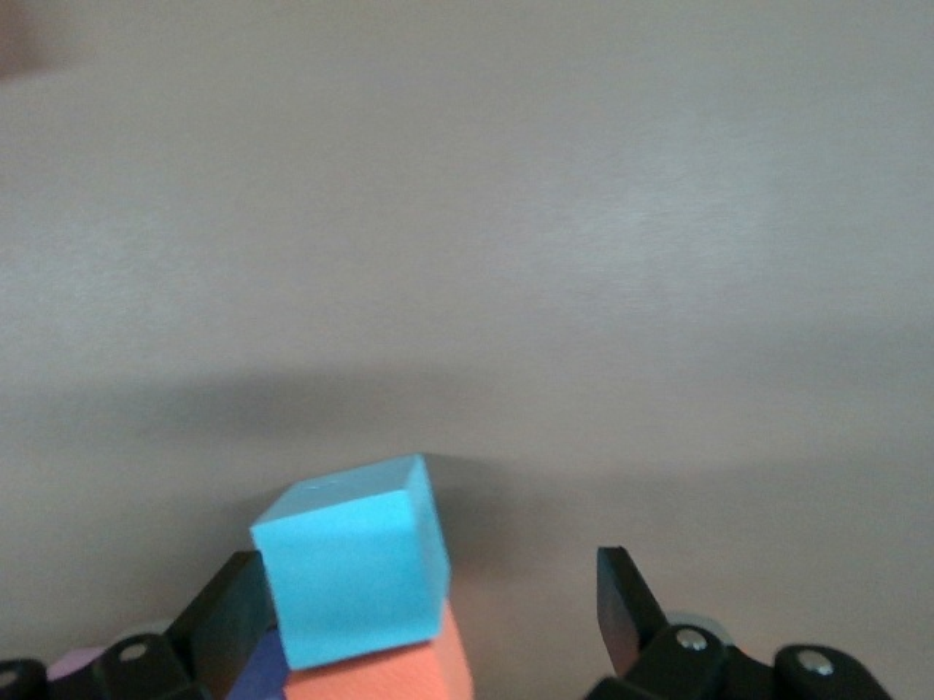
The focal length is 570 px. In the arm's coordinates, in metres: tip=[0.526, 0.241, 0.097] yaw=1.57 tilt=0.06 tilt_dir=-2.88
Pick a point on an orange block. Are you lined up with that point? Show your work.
Orange block: at (419, 671)
Where the gripper would land: (449, 467)
Offset right in the image ≈ -0.009 m
Offset up in the image ≈ -0.062 m
Image right, in the arm's axes = (cos(yaw), sin(yaw)) = (cos(1.57), sin(1.57)) = (0.001, 1.000)
Image up, in the arm's axes = (-sin(yaw), cos(yaw)) = (-1.000, 0.001)
Move = offset right · image right + offset up · image up = -0.009 · (0.001, 1.000) + (-0.062) · (-1.000, 0.001) = (0.062, -0.009) m
New position = tip + move = (0.526, 0.241) + (0.062, -0.009) = (0.588, 0.232) m
Length of the move = √(0.062² + (-0.009)²) = 0.063 m
Lined up (within 0.02 m)? 0.063 ≥ 0.02, so no
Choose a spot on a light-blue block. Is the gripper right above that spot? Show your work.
Light-blue block: at (352, 543)
Where the gripper would land: (449, 467)
Offset right in the image ≈ -0.032 m
Offset up in the image ≈ -0.012 m
Image right, in the arm's axes = (cos(yaw), sin(yaw)) = (cos(1.57), sin(1.57)) = (0.001, 1.000)
Image up, in the arm's axes = (-sin(yaw), cos(yaw)) = (-1.000, 0.001)
Move = offset right · image right + offset up · image up = -0.032 · (0.001, 1.000) + (-0.012) · (-1.000, 0.001) = (0.012, -0.032) m
New position = tip + move = (0.526, 0.241) + (0.012, -0.032) = (0.538, 0.209) m
Length of the move = √(0.012² + (-0.032)²) = 0.034 m
Lined up (within 0.02 m)? 0.034 ≥ 0.02, so no
